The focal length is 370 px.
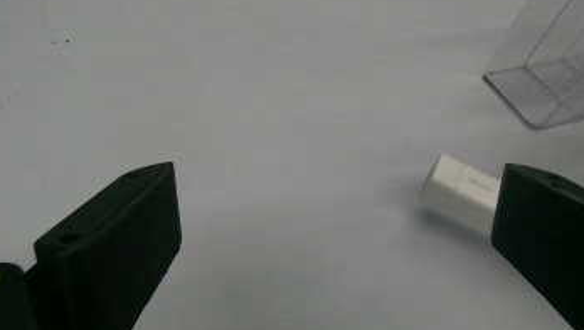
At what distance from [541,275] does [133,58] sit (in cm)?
24.8

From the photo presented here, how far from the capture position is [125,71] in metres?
0.236

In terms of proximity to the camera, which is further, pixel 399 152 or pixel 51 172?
pixel 399 152

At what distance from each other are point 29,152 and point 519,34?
0.966 ft

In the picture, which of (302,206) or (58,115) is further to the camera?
(58,115)

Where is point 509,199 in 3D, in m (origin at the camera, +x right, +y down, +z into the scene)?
(0.055, 0.009, 0.089)

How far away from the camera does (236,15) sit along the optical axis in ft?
0.935

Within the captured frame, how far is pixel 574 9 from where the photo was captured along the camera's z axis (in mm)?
197

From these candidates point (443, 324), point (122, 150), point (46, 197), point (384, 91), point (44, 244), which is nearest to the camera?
point (44, 244)

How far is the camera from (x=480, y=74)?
26.7 cm

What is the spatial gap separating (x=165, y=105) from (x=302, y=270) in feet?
0.419

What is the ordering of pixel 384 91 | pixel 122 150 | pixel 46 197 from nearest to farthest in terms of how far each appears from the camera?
pixel 46 197 → pixel 122 150 → pixel 384 91

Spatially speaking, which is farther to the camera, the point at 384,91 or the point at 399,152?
the point at 384,91

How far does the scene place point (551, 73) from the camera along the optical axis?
0.731 ft

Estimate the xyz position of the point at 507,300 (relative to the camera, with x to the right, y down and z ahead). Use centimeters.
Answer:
(10.1, 6.3, 16.2)

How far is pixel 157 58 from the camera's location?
247mm

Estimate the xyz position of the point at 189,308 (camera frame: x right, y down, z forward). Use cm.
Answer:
(-4.2, 5.9, 15.1)

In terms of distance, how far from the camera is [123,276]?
0.073 meters

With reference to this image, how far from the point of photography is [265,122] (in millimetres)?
219

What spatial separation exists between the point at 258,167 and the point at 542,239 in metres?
0.142

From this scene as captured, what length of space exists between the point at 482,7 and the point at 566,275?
0.330m

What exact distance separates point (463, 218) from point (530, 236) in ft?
0.309

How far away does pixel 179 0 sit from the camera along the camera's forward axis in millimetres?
291
